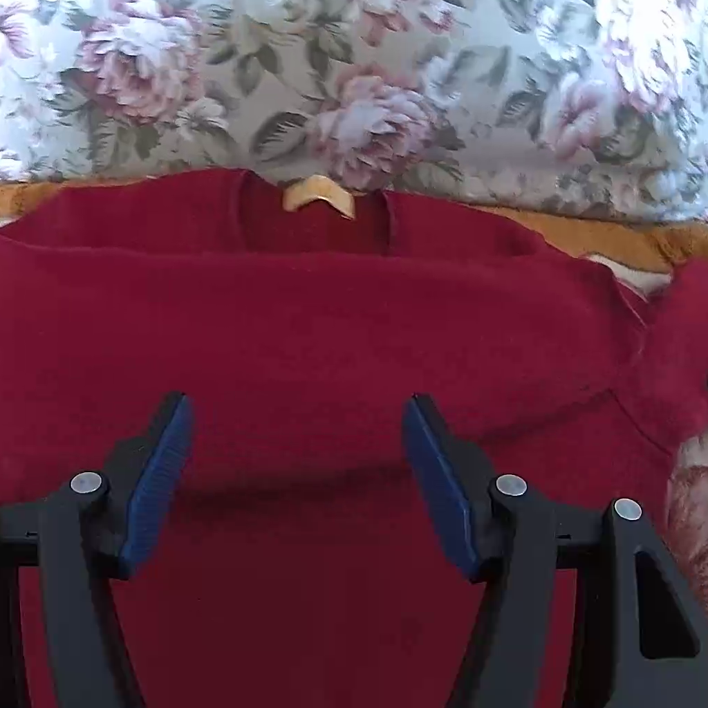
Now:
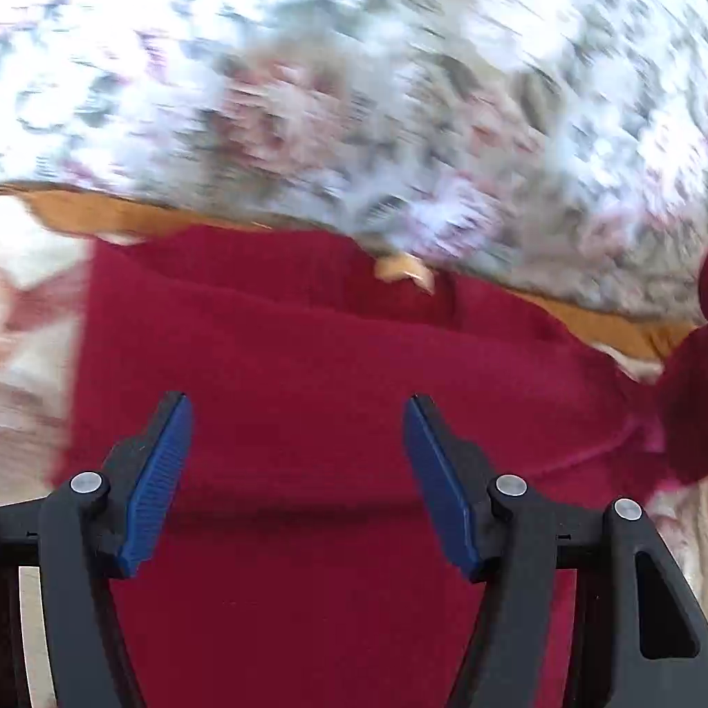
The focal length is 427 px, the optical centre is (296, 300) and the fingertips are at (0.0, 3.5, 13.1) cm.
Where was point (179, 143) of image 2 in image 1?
[52, 111]
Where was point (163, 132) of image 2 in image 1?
[34, 104]
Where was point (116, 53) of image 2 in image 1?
out of view
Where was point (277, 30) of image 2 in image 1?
out of view
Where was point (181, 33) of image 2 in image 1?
[33, 3]
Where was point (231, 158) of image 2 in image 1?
[103, 113]
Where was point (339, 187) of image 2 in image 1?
[218, 115]
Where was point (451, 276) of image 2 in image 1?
[383, 196]
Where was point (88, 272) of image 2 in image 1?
out of view
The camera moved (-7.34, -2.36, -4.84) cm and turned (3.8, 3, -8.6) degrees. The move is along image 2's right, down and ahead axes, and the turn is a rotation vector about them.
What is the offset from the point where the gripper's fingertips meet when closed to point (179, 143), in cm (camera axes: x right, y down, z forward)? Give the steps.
In image 1: (52, 111)
Lens distortion: too large to triangulate
Estimated depth ≈ 27.7 cm
Right of the camera ≈ -8.2 cm
Down from the camera ≈ -11.0 cm
Offset = (right, down, depth) − fingertips = (-8.2, -11.0, 27.7) − (0.0, 3.5, 13.1) = (-8.2, -14.5, 14.6) cm
Is that point where the fingertips would close? no
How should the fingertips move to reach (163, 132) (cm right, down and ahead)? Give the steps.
In image 1: (34, 104)
Lens distortion: too large to triangulate
Estimated depth ≈ 27.2 cm
Right of the camera ≈ -9.3 cm
Down from the camera ≈ -11.8 cm
Offset = (right, down, depth) − fingertips = (-9.3, -11.8, 27.2) − (0.0, 3.5, 13.1) = (-9.3, -15.3, 14.1) cm
Is that point where the fingertips would close? no
